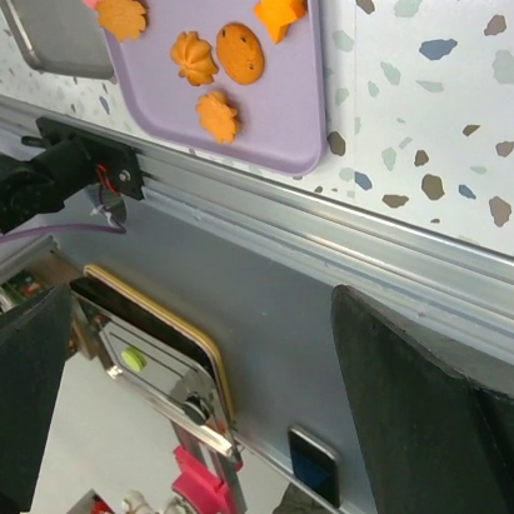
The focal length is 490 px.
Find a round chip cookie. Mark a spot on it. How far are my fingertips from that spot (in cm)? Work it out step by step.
Where the fingertips would meet: at (200, 293), depth ≈ 14.9 cm
Round chip cookie: at (240, 56), depth ≈ 34.7 cm
Ahead = object depth - fingertip depth = 34.7 - 14.9 = 19.8 cm
Right of the fingertips ≈ 2.7 cm
Down from the fingertips ≈ -14.3 cm
Distance = sqrt(ahead^2 + right^2 + down^2) = sqrt(19.8^2 + 2.7^2 + (-14.3)^2) = 24.6 cm
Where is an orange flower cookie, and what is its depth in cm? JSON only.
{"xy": [121, 14], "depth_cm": 39.5}
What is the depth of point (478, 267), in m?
0.323
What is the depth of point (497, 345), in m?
0.338
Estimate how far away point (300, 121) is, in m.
0.354
